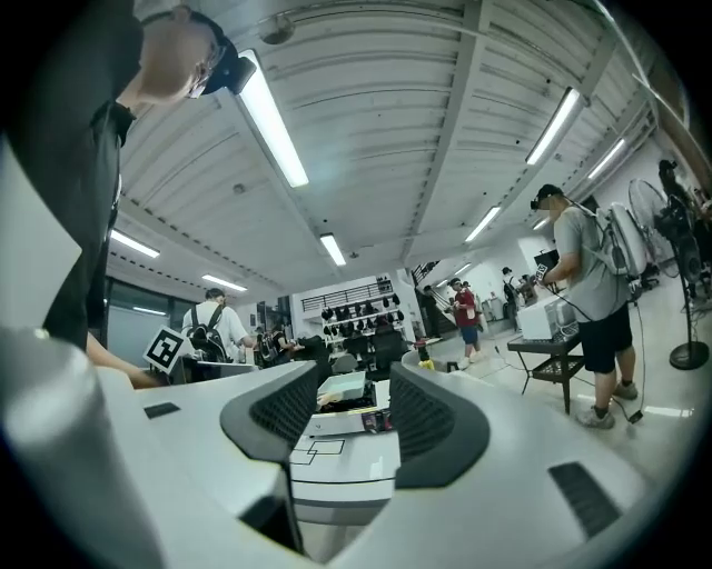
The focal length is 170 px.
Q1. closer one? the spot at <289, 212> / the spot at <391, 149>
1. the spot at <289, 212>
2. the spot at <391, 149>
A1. 2. the spot at <391, 149>

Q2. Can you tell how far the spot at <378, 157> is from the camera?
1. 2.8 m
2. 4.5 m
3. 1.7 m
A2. 3. 1.7 m

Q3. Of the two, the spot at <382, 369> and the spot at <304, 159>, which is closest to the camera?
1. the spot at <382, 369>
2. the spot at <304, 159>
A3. 2. the spot at <304, 159>

